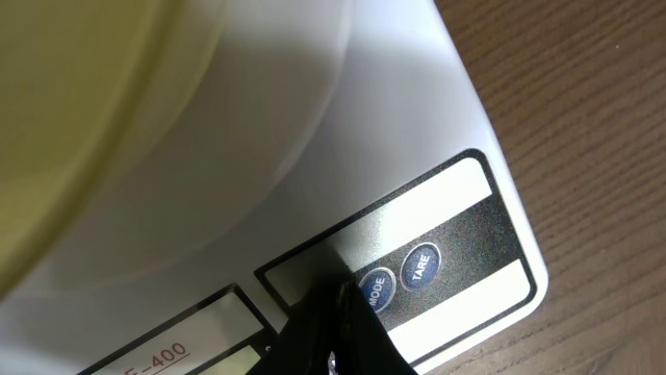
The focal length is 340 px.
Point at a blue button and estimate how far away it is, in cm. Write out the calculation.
Pixel: (419, 269)
Edges: (408, 290), (431, 244)
Span in the image = √((431 - 408)² + (290 - 244)²) = 51 px
True span ≈ 1.5 cm
Depth = focal length × true span / span in the image = 340 × 1.5 / 51 = 10.0 cm
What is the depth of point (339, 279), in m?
0.092
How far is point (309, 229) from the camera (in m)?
0.087
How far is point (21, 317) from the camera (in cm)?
8.4
